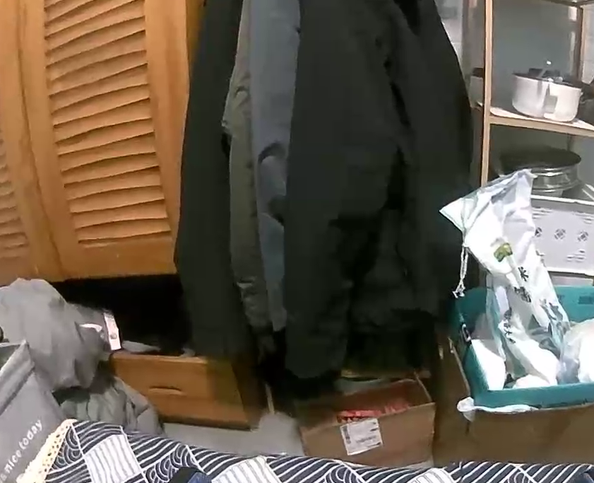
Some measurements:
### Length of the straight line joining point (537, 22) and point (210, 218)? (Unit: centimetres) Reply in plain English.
The actual distance between point (537, 22) and point (210, 218) is close to 90.0 centimetres.

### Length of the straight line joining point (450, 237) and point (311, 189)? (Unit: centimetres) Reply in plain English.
The actual distance between point (450, 237) and point (311, 189) is close to 23.4 centimetres.

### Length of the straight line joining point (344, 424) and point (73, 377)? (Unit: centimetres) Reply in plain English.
The actual distance between point (344, 424) and point (73, 377) is close to 55.3 centimetres.

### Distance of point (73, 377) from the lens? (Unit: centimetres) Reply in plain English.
In camera coordinates, point (73, 377) has a depth of 75.8 centimetres.

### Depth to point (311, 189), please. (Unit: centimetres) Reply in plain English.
Point (311, 189) lies at roughly 59.2 centimetres from the camera.

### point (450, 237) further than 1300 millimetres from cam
no

